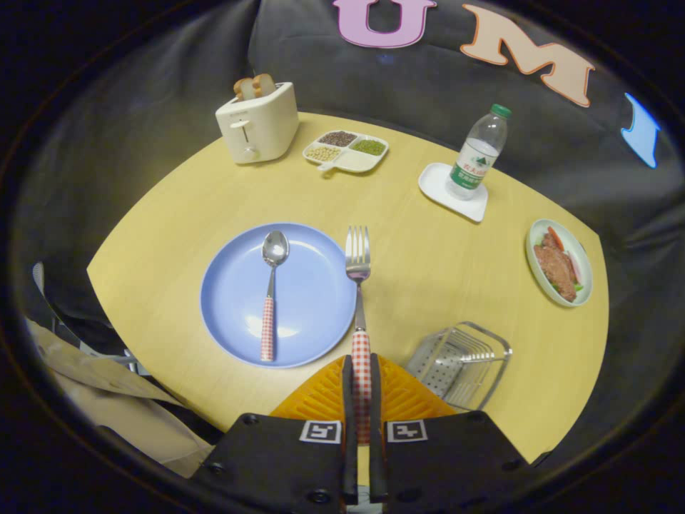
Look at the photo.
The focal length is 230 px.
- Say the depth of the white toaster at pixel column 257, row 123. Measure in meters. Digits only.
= 0.352
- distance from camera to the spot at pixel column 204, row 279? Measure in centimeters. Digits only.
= 27.8
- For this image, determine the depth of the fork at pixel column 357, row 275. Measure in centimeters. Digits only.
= 20.5
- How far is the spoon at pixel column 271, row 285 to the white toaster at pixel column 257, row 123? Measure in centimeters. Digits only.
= 34.5
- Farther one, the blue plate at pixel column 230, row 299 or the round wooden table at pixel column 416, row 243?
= round wooden table
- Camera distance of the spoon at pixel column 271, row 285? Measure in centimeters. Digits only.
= 29.5
